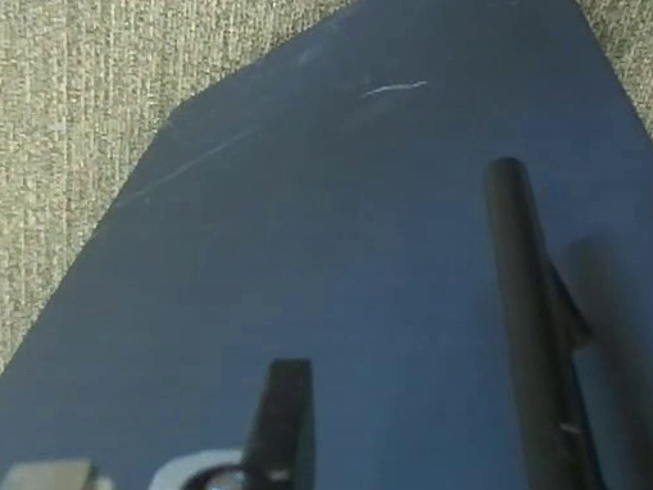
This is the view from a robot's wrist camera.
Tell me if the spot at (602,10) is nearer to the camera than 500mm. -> No
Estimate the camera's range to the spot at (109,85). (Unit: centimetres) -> 86.6cm
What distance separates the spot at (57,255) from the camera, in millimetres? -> 958mm
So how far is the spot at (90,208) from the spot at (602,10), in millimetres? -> 504mm
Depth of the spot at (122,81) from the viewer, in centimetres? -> 86.2cm
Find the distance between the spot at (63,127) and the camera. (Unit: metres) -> 0.891m
